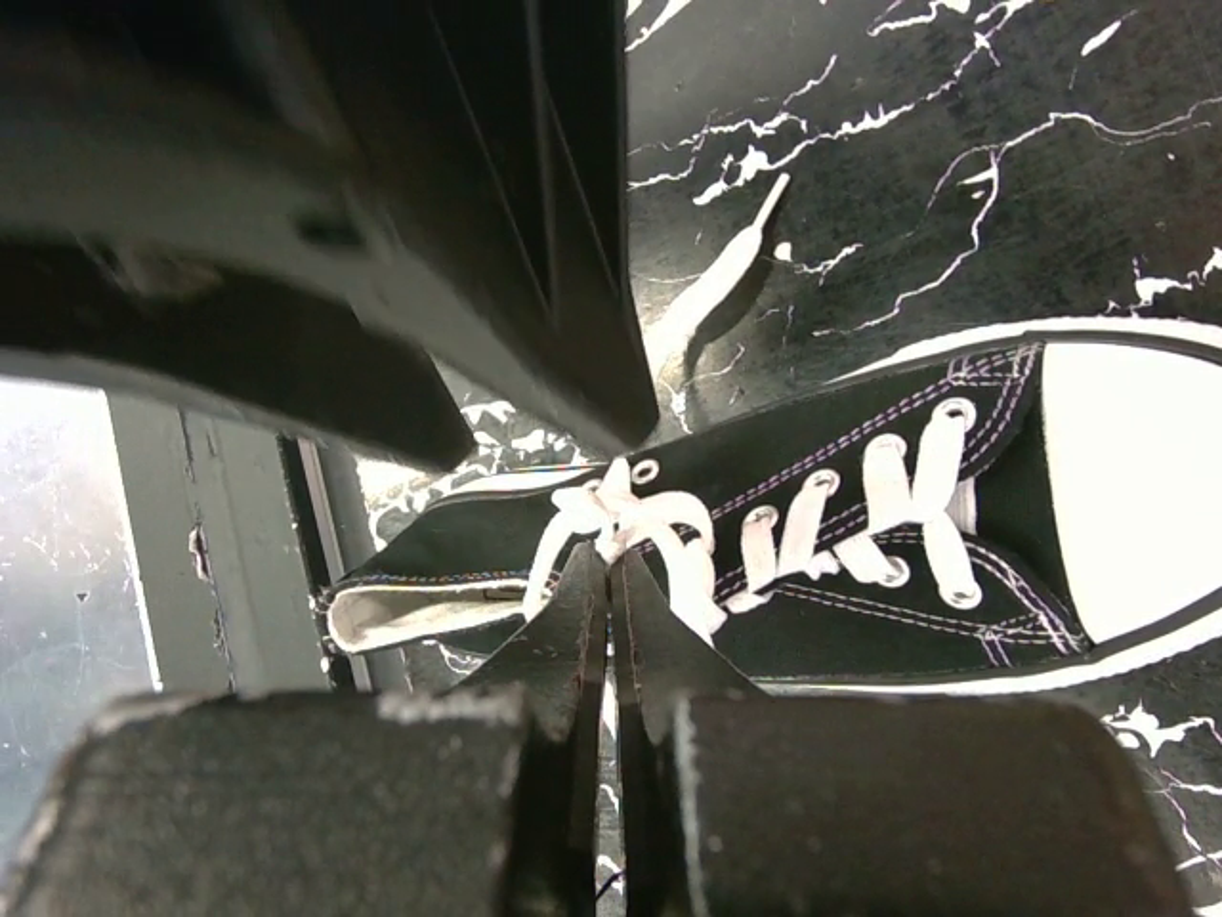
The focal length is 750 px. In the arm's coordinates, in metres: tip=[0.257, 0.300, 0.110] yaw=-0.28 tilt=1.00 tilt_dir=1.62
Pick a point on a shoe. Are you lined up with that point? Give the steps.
Shoe: pixel (978, 516)
Going straight down, the gripper lands at: (681, 552)
Gap right in the image ≈ 0.066 m
Gap up in the image ≈ 0.007 m
Image right, in the arm's axes = (cos(yaw), sin(yaw)) = (cos(-0.28), sin(-0.28)) = (0.961, -0.276)
Image up, in the arm's axes = (-sin(yaw), cos(yaw)) = (0.276, 0.961)
Move = gap right * image right + gap up * image up = 0.066 * (0.961, -0.276) + 0.007 * (0.276, 0.961) = (0.065, -0.011) m
Goal = tip + move = (0.257, 0.300) + (0.065, -0.011) = (0.322, 0.289) m
Distance to move = sqrt(0.065^2 + (-0.011)^2) = 0.066 m
Lined up (within 0.02 m)? 0.066 >= 0.02, so no
